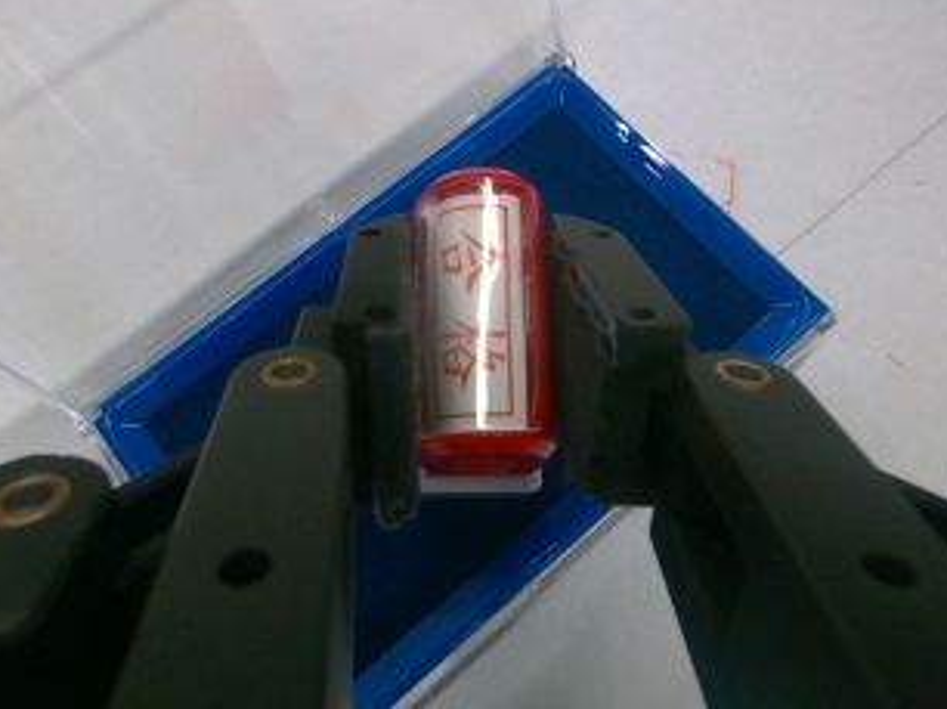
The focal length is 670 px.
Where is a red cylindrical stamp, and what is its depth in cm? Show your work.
Position in the image: (481, 230)
Endpoints: (478, 168), (488, 474)
Span in the image = sqrt((488 - 478)**2 + (474 - 168)**2) = 306 px
Actual span ~ 4.8 cm
Distance from the camera = focal length * actual span / span in the image = 670 * 4.8 / 306 = 10.5 cm
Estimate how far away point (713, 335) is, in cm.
13.9
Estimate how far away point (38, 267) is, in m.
0.167
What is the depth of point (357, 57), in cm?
18.1
